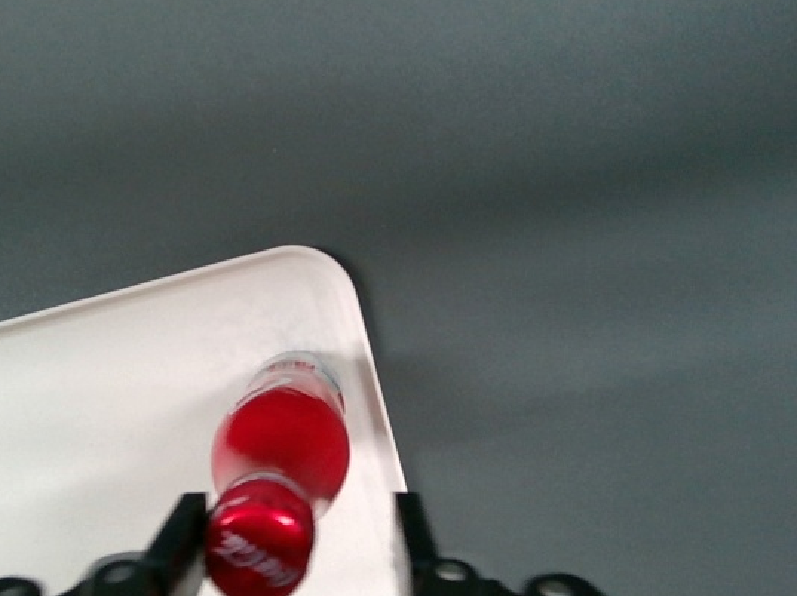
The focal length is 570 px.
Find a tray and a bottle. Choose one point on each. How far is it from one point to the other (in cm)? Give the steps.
Tray: pixel (27, 447), depth ≈ 31.6 cm
Bottle: pixel (281, 444), depth ≈ 17.4 cm
Offset in the image plane ≈ 15.7 cm
Depth offset = 31.6 - 17.4 = 14.2 cm
Total distance = sqrt(offset in the image plane^2 + depth offset^2) = sqrt(15.7^2 + 14.2^2) = 21.2 cm
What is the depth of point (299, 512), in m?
0.134
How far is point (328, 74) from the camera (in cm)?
30.7
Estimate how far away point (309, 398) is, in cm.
19.4
